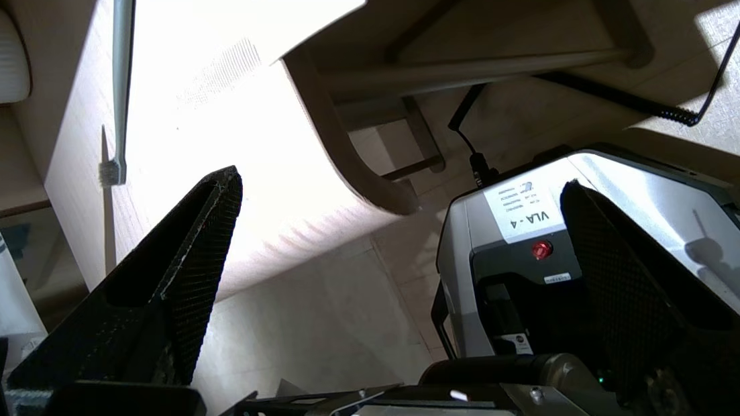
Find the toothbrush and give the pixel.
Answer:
[120, 67]

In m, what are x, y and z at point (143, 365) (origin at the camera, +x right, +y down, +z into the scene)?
(-0.036, 0.025, 0.069)

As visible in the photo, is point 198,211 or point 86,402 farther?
point 198,211

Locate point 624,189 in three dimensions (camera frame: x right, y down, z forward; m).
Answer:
(0.337, -0.024, 0.574)

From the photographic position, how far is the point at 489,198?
710 millimetres

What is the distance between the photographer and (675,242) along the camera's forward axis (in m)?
0.548

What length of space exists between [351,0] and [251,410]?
1.984 ft

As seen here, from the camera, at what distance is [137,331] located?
0.218 feet

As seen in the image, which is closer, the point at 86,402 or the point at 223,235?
the point at 86,402

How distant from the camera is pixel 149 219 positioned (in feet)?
1.123

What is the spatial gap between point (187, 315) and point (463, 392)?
1.205ft

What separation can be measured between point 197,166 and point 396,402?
318mm

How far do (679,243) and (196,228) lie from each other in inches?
24.63

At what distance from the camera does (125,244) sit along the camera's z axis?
1.297 ft

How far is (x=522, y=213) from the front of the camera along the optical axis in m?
0.681

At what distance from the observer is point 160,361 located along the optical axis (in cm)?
7.5

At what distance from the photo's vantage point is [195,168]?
0.905 ft
